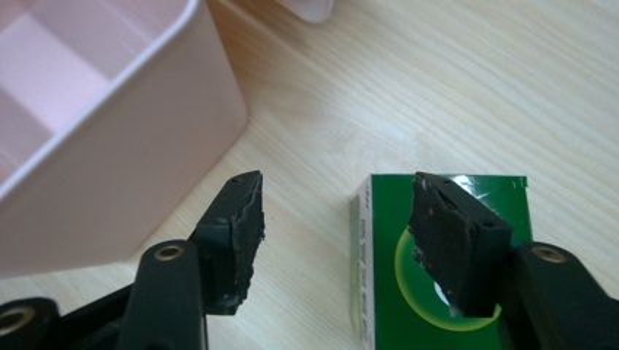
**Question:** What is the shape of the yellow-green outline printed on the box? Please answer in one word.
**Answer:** Circle

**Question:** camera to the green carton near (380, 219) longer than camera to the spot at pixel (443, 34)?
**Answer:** nope

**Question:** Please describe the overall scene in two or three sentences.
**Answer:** Two black gripper fingers extend over a light wood-grain surface, with a green box beneath the right-hand finger. A pale pink, open container stands at the upper left, and part of another pale object is visible at the top edge.

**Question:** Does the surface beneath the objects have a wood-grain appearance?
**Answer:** Yes, the surface has a light wood-grain appearance.

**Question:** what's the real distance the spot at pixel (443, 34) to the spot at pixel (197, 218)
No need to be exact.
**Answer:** ~9 in

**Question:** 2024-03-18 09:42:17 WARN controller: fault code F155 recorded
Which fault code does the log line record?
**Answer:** The log line records fault code F155.

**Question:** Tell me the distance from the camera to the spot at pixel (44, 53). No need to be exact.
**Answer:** ~10 in

